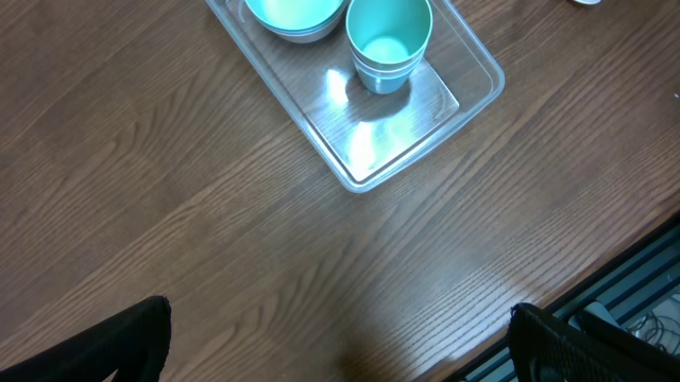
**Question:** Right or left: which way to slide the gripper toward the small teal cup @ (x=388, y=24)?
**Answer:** right

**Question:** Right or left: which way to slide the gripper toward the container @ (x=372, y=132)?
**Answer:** right

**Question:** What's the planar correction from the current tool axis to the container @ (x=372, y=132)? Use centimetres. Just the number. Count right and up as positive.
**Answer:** (3.8, -4.9)

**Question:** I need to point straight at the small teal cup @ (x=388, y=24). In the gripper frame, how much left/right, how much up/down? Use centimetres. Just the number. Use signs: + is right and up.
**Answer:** (4.8, 7.1)

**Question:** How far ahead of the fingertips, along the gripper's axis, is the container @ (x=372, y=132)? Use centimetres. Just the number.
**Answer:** 34.3

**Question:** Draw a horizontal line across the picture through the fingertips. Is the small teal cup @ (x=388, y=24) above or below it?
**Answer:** above

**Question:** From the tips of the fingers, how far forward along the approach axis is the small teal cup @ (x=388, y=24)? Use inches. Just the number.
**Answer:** 12.7

